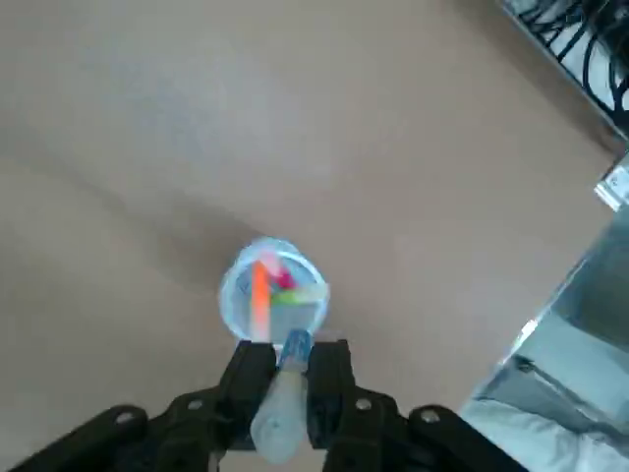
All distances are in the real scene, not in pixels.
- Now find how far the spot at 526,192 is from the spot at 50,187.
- 51.5 cm
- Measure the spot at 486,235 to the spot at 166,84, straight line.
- 38.6 cm
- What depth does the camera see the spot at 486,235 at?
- 44.8 cm
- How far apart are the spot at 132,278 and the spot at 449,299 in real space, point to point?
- 35.8 cm
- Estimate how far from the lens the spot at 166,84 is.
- 37.2 cm
